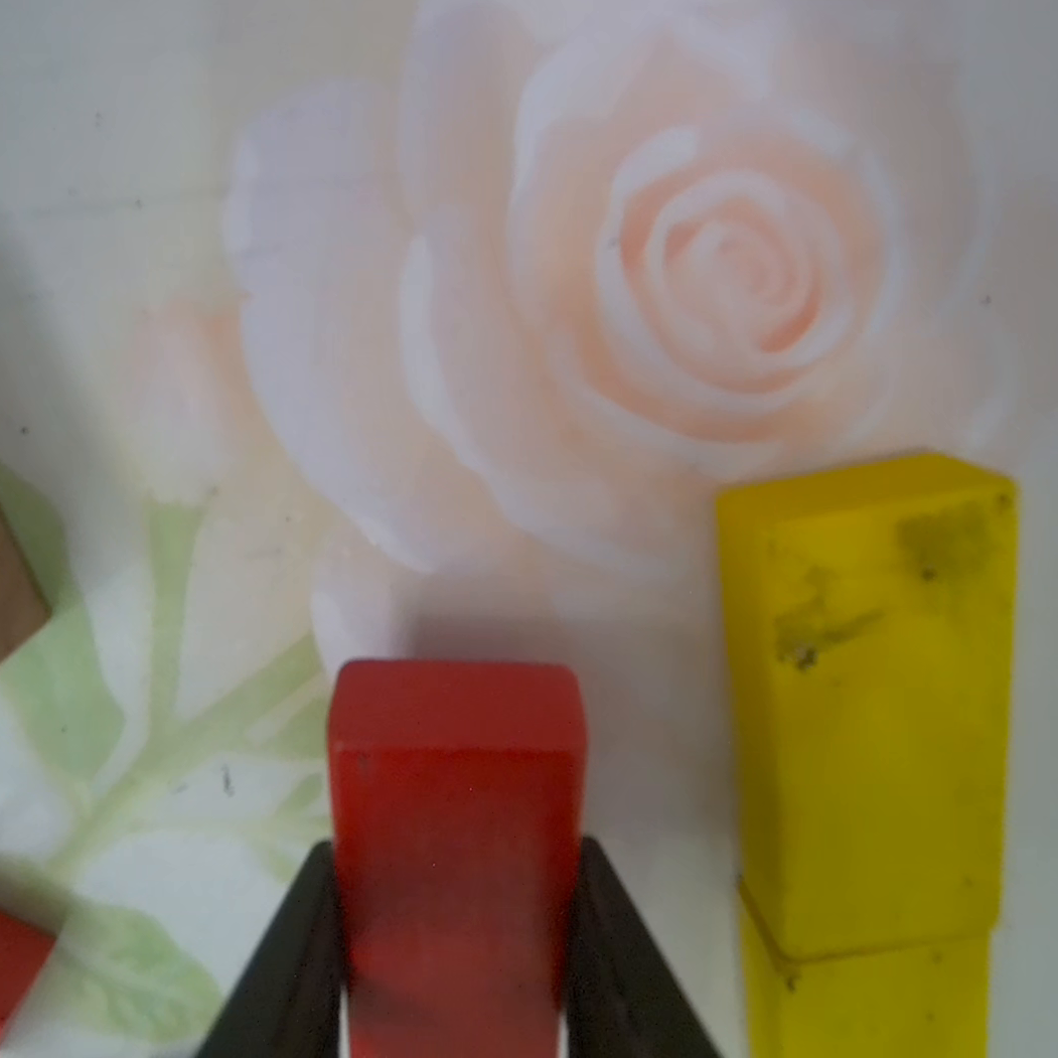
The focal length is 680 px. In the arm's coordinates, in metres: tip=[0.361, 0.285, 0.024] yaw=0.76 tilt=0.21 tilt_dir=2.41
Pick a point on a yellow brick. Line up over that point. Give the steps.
Yellow brick: at (874, 687)
Where the gripper would land: (456, 867)
Offset right in the picture ≈ 0.052 m
Offset up in the picture ≈ 0.030 m
Picture right, in the arm's axes = (cos(yaw), sin(yaw)) = (cos(0.76), sin(0.76)) = (0.725, 0.689)
Picture up, in the arm's axes = (-sin(yaw), cos(yaw)) = (-0.689, 0.725)
Move = offset right · picture right + offset up · picture up = 0.052 · (0.725, 0.689) + 0.030 · (-0.689, 0.725) = (0.017, 0.058) m
Goal = tip + move = (0.361, 0.285) + (0.017, 0.058) = (0.378, 0.343) m
Length of the move = √(0.017² + 0.058²) = 0.060 m
Lined up already (within 0.02 m)? 0.060 ≥ 0.02, so no
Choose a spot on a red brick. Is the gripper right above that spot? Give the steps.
Red brick: at (456, 759)
Where the gripper would land: (456, 867)
Offset right in the picture ≈ 0.000 m
Offset up in the picture ≈ 0.025 m
Picture right, in the arm's axes = (cos(yaw), sin(yaw)) = (cos(0.76), sin(0.76)) = (0.725, 0.689)
Picture up, in the arm's axes = (-sin(yaw), cos(yaw)) = (-0.689, 0.725)
Move = offset right · picture right + offset up · picture up = 0.000 · (0.725, 0.689) + 0.025 · (-0.689, 0.725) = (-0.017, 0.018) m
Goal = tip + move = (0.361, 0.285) + (-0.017, 0.018) = (0.344, 0.303) m
Length of the move = √((-0.017)² + 0.018²) = 0.025 m
Lined up (within 0.02 m)? 0.025 ≥ 0.02, so no
